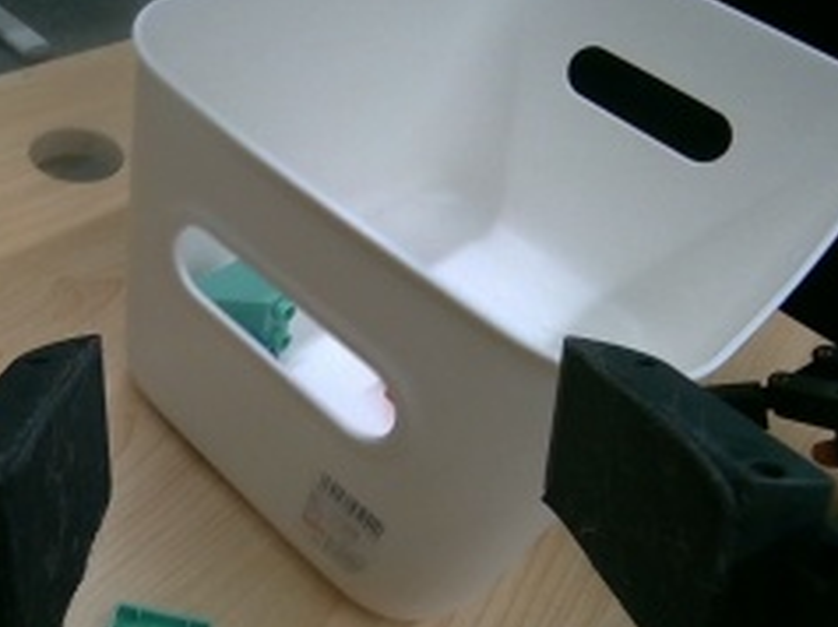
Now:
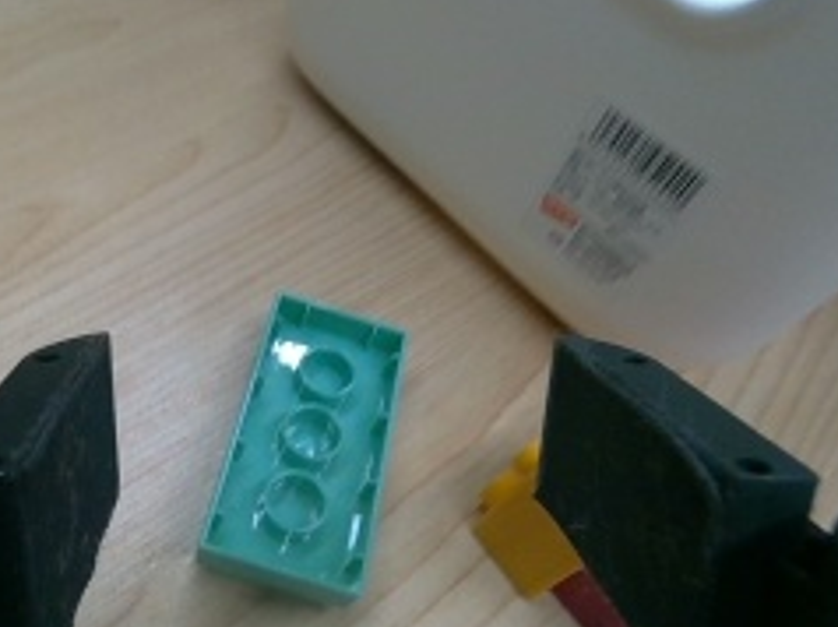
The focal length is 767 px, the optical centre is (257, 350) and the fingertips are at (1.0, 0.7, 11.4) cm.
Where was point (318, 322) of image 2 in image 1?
[149, 619]
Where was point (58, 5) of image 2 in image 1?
out of view
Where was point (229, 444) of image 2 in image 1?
out of view
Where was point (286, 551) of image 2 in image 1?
out of view
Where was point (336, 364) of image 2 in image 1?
out of view
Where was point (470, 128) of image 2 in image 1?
[251, 460]
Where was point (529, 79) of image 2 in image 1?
[278, 443]
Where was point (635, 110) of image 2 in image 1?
[338, 478]
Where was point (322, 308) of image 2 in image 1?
[149, 610]
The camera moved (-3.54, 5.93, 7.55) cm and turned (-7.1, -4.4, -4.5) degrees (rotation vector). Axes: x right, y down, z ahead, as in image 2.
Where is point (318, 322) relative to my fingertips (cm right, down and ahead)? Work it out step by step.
Match in image 1: (149, 619)
Lens distortion: small
With the camera's turn undone = (149, 619) rotated by (7.1, 4.4, 4.5) degrees = (195, 508)
Disparity in y = 508 - 322 = 186 px
Pixels from centre = 508 - 350 = 158 px
Depth = (focal length * move down - pixels from centre * move ahead) / disparity = (767 * 5.93 - 158 * 7.55) / 186 = (4548.31 - 1192.9) / 186 = 3355.41 / 186 = 18.0 cm
Right of the camera = (x - centre x) * depth / focal length = (318 - 257) * 18.0 / 767 = 1.4 cm
Down from the camera = (y - centre y) * depth / focal length = (322 - 350) * 18.0 / 767 = -0.7 cm
Offset = (right, down, depth) - fingertips = (1.4, -0.7, 18.0) - (1.0, 0.7, 11.4) = (0.4, -1.4, 6.6) cm
If I closed now, would that point be between the fingertips? no
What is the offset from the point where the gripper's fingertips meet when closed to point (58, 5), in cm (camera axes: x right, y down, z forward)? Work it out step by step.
Match in image 1: out of view, so can't triangulate
Depth ~ 24.2 cm
Right of the camera ~ -6.4 cm
Down from the camera ~ -11.0 cm
Offset = (right, down, depth) - fingertips = (-6.4, -11.0, 24.2) - (1.0, 0.7, 11.4) = (-7.4, -11.7, 12.8) cm
If I closed now, would that point be between the fingertips? no
